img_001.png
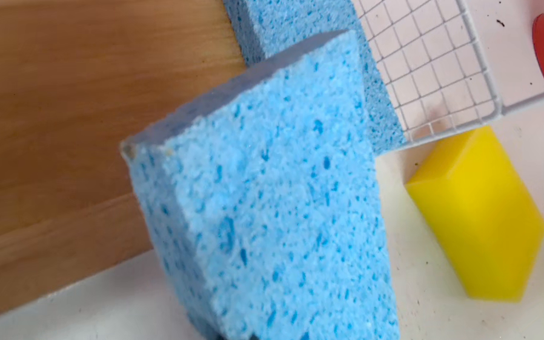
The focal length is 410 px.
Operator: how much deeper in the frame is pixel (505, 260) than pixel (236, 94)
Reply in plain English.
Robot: Compared with pixel (236, 94), pixel (505, 260) is farther from the lens by 17.9 cm.
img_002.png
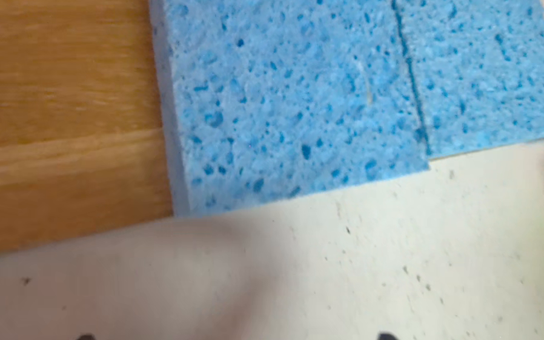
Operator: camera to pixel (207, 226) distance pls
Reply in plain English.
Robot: The distance between the camera and pixel (207, 226) comes out to 12.0 cm.
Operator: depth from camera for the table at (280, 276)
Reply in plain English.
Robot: The distance from the camera to the table at (280, 276) is 12.9 cm.
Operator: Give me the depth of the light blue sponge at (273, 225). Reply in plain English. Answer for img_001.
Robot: The light blue sponge at (273, 225) lies at roughly 9.6 cm from the camera.
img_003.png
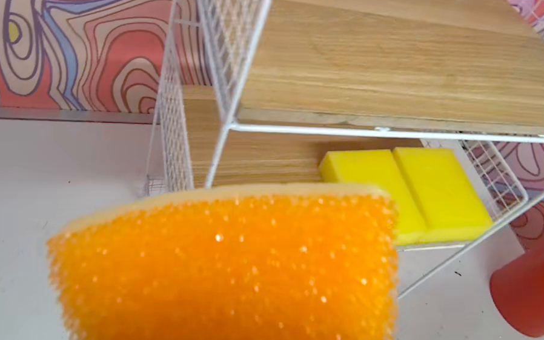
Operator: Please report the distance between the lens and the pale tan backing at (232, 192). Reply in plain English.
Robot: In camera coordinates, the pale tan backing at (232, 192) has a depth of 7.9 cm.
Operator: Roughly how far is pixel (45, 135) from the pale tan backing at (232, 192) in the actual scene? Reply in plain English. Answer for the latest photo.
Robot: The distance from pixel (45, 135) to the pale tan backing at (232, 192) is 64.6 cm.
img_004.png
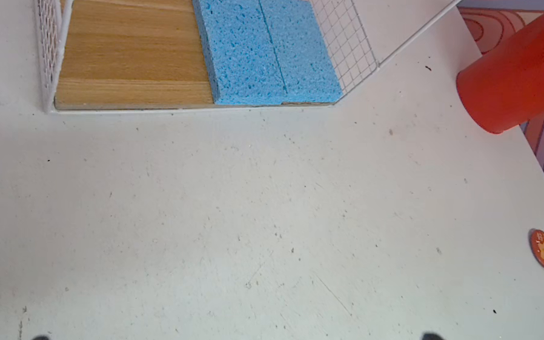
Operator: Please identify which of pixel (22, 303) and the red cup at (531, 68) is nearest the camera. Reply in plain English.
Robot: Of pixel (22, 303) and the red cup at (531, 68), the shallower in depth is pixel (22, 303).
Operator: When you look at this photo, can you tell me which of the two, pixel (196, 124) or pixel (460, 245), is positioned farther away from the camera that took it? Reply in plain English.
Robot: Of pixel (196, 124) and pixel (460, 245), the camera is farther from pixel (460, 245).
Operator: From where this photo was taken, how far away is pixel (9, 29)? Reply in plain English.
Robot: From the viewpoint of this photo, pixel (9, 29) is 30.1 cm away.
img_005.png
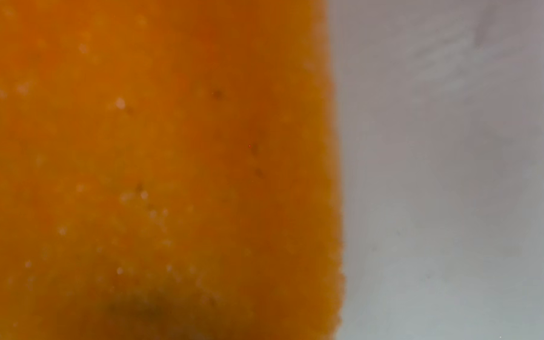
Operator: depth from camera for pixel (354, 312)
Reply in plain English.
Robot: Relative to the camera, pixel (354, 312) sits at a depth of 11.0 cm.
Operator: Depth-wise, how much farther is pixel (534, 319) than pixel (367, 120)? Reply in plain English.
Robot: The depth of pixel (534, 319) exceeds that of pixel (367, 120) by 2.9 cm.
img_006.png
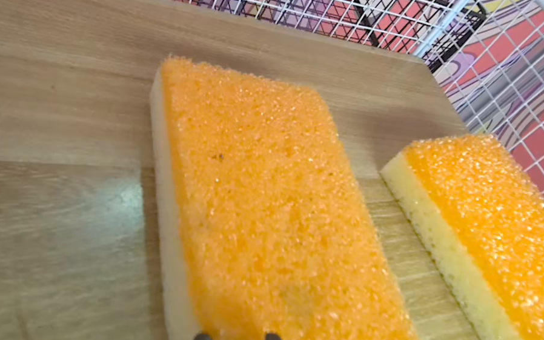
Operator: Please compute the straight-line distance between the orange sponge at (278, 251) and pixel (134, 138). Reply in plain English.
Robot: The segment joining the orange sponge at (278, 251) and pixel (134, 138) has a length of 6.3 cm.
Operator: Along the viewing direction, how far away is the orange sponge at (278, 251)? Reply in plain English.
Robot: The distance between the camera and the orange sponge at (278, 251) comes out to 11.7 cm.
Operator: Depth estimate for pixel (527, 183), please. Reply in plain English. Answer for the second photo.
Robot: From the lens, pixel (527, 183) is about 19.0 cm away.
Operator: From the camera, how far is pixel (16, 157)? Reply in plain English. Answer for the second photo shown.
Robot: The range from the camera to pixel (16, 157) is 8.8 cm.
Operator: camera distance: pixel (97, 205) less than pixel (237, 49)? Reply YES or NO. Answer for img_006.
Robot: YES
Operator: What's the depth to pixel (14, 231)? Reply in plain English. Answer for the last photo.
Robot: Pixel (14, 231) lies at roughly 10.6 cm from the camera.
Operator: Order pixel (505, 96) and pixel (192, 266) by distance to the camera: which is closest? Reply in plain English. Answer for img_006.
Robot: Weighing pixel (505, 96) against pixel (192, 266) for camera distance, the nearer is pixel (192, 266).
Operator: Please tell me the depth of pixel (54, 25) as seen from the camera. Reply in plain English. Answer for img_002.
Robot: Pixel (54, 25) is at a depth of 9.4 cm.
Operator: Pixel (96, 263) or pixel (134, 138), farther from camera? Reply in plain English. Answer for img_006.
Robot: Of pixel (96, 263) and pixel (134, 138), the one with the larger depth is pixel (134, 138).
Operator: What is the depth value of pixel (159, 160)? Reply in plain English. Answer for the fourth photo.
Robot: The distance from the camera to pixel (159, 160) is 33.6 cm.
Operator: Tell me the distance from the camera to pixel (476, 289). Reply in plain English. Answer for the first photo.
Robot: From the lens, pixel (476, 289) is about 27.7 cm away.
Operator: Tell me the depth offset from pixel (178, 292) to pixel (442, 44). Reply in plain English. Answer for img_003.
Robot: Pixel (442, 44) is farther from the camera than pixel (178, 292) by 22.3 cm.
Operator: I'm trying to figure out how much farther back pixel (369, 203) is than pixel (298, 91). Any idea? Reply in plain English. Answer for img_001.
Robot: The difference in camera distance, pixel (369, 203) minus pixel (298, 91), is 2.8 cm.
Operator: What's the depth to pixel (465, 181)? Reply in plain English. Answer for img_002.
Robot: From where the picture was taken, pixel (465, 181) is about 17.2 cm away.
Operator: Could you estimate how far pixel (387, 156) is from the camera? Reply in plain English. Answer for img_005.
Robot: Looking through the camera, pixel (387, 156) is about 9.5 cm away.
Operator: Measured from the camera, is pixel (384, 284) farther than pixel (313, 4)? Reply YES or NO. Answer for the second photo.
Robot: YES
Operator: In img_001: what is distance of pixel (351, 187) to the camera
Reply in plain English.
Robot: Pixel (351, 187) is at a depth of 11.9 cm.
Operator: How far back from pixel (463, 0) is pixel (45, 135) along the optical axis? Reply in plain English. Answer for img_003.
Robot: Depth-wise, pixel (45, 135) exceeds pixel (463, 0) by 25.9 cm.
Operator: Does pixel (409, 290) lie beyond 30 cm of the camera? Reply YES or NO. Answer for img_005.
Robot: NO
